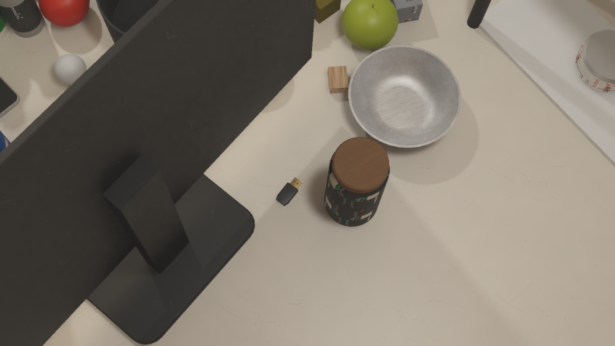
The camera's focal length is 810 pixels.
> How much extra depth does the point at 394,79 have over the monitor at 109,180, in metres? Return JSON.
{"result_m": 0.363}
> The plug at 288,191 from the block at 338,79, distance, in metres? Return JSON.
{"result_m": 0.177}
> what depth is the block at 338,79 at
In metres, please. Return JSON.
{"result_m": 1.126}
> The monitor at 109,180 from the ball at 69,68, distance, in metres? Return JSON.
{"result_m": 0.372}
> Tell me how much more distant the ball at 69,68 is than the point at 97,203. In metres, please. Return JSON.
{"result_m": 0.302}
